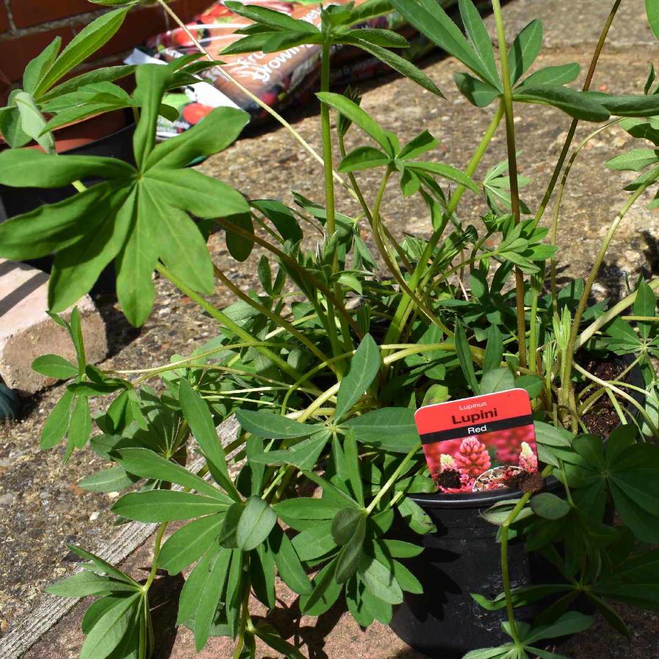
- As seen in the photo, which lies farther from the camera: the palmate green leaf @ (89, 255) or the pot rim @ (516, 493)?
A. the pot rim B. the palmate green leaf
- A
- What's the distance from my viewpoint to the plant label tag?
A. 825 mm B. 1283 mm C. 530 mm D. 340 mm
- C
- Where along the depth axis is the green leaflet @ (165, 505), counting from the camera?
A. 350 mm B. 539 mm
- B
